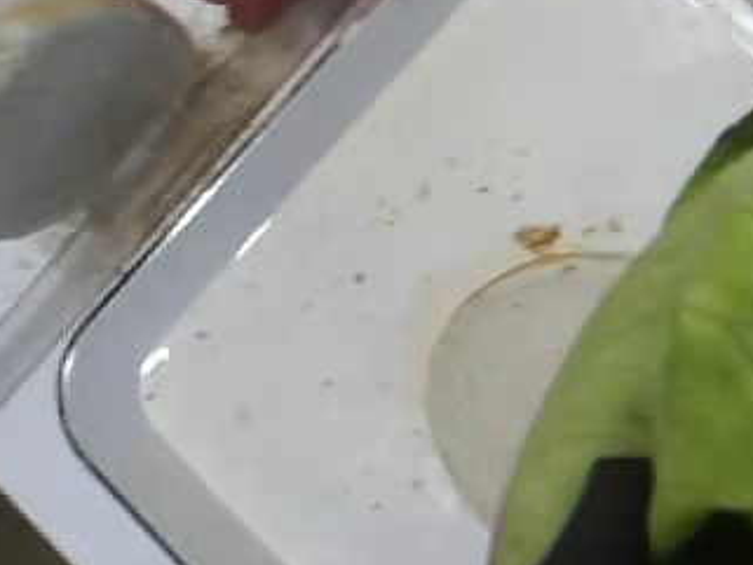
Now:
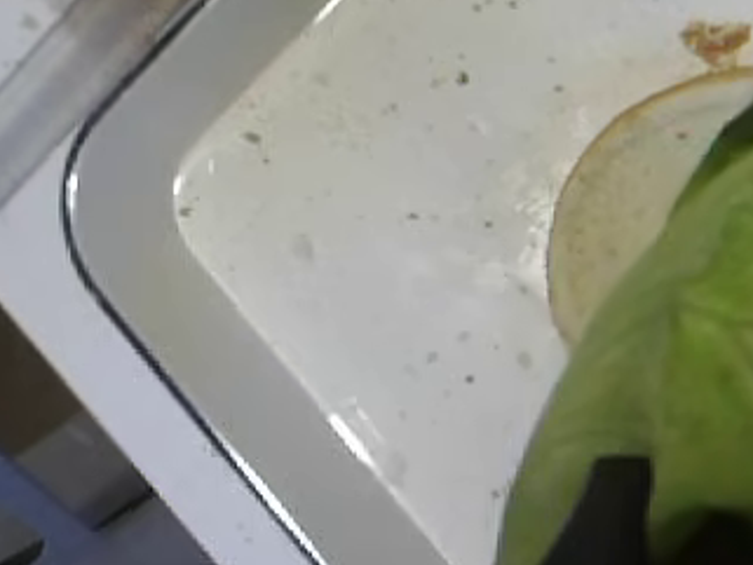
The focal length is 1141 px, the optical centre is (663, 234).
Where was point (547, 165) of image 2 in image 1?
[424, 335]
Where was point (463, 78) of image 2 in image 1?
[359, 277]
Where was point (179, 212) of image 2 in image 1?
[145, 397]
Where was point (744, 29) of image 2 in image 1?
[557, 228]
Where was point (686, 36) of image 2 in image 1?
[516, 236]
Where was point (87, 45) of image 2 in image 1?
[70, 278]
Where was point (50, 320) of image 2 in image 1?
[39, 495]
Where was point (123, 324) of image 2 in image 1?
[104, 484]
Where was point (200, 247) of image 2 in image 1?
[160, 423]
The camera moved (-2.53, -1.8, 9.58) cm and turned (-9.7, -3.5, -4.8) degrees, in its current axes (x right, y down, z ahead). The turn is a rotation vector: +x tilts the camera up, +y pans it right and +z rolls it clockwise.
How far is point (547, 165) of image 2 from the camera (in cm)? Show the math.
Same point in image 1: (424, 335)
Lens distortion: small
Corrected for the turn = (424, 335) rotated by (9.7, 3.5, 4.8) degrees = (496, 124)
Shift in x = 496 - 547 = -51 px
Pixels from centre = 496 - 663 = -167 px
Depth = (focal length · move right - pixels from centre · move ahead) / shift = (1141 · (-2.53) - (-167) · 9.58) / (-51) = (-2886.73 - (-1599.86)) / (-51) = -1286.87 / (-51) = 25.2 cm
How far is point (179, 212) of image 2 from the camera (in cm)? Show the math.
Same point in image 1: (145, 397)
Lens distortion: small
Corrected for the turn = (145, 397) rotated by (9.7, 3.5, 4.8) degrees = (227, 162)
Shift in y = 162 - 212 = -50 px
Pixels from centre = 162 - 234 = -72 px
Depth = (focal length · move down - pixels from centre · move ahead) / shift = (1141 · (-1.8) - (-72) · 9.58) / (-50) = (-2053.8 - (-689.76)) / (-50) = -1364.04 / (-50) = 27.3 cm
